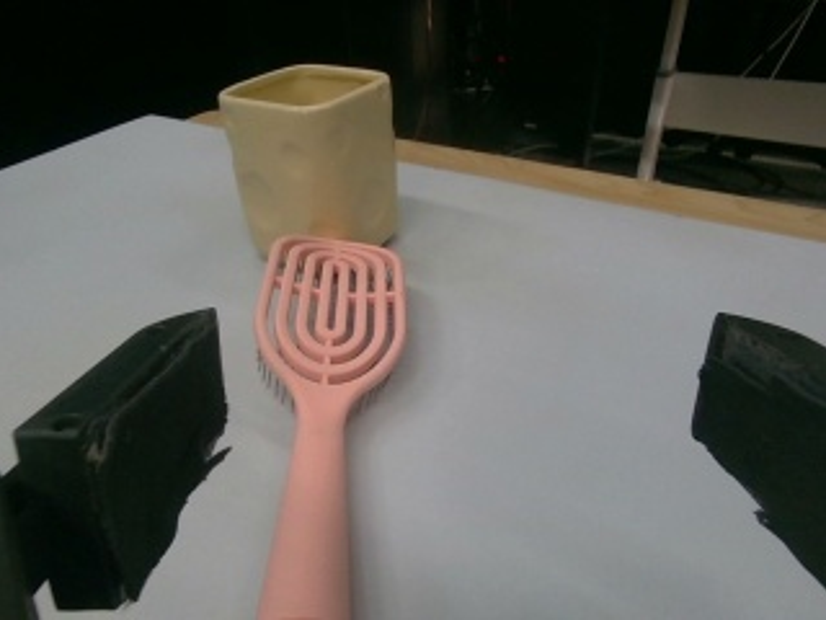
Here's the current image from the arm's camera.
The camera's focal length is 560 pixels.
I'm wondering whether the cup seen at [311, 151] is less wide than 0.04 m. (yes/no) No
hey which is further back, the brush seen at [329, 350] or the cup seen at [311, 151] The cup
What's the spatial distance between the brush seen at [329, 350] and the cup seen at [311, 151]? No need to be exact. About 0.11 m
